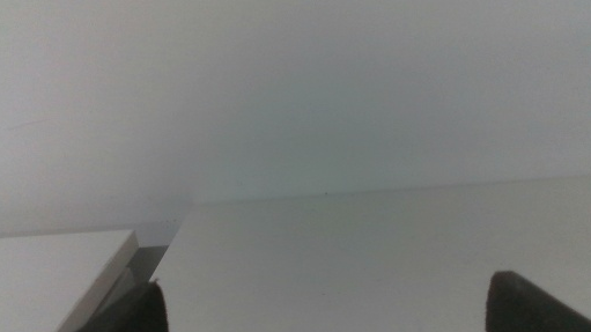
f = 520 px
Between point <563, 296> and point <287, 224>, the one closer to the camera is point <563, 296>.
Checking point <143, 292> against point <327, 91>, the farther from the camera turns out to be point <327, 91>.
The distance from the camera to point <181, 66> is 61.3 centimeters.
